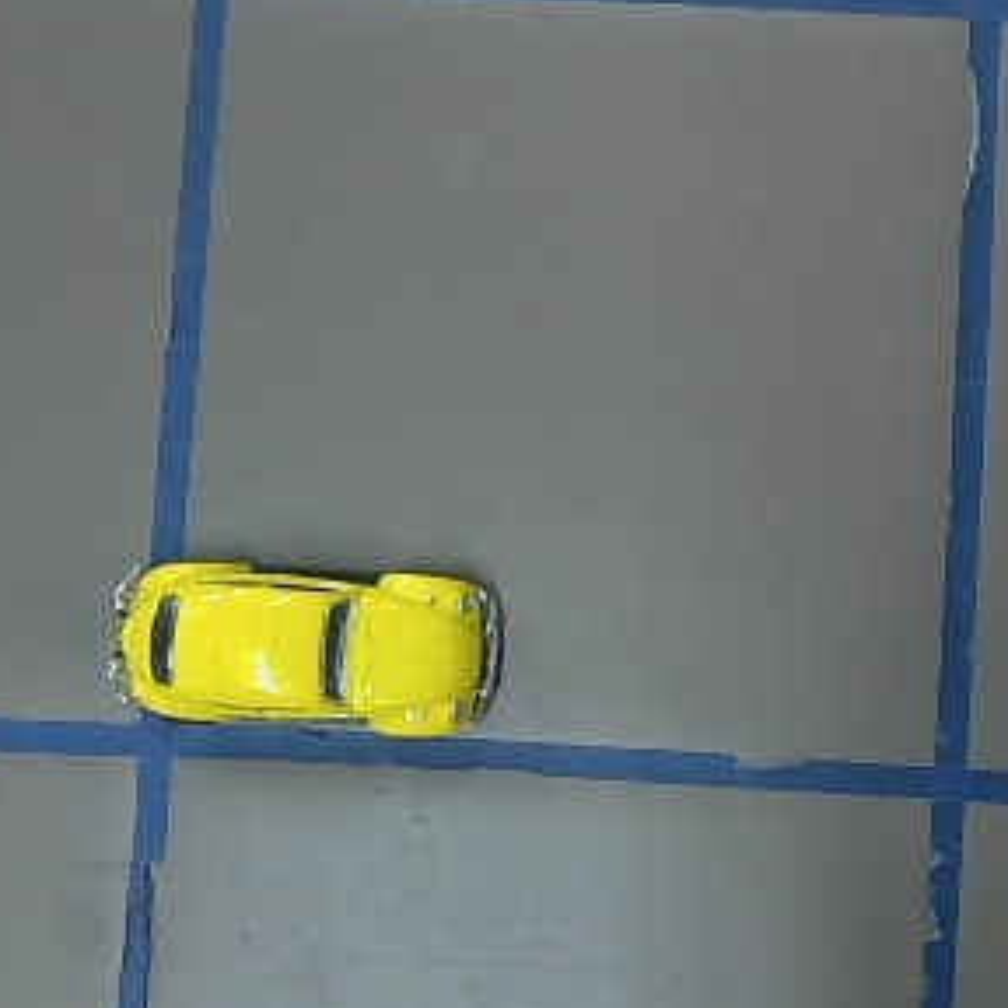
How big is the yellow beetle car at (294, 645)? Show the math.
Real size ≈ 11.2 cm
Opposite edges: (112, 632), (500, 661)
Apparent size = √((500 - 112)² + (661 - 632)²) = 389 px
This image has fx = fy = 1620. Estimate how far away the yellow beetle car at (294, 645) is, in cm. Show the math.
Depth = focal length · real size / apparent size = 1620 · 11.2 / 389 = 46.6 cm
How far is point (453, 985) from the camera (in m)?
0.489
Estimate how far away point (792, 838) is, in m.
0.489
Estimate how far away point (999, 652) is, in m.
0.491
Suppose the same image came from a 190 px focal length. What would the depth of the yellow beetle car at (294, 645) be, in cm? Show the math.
Depth = focal length · real size / apparent size = 190 · 11.2 / 389 = 5.5 cm
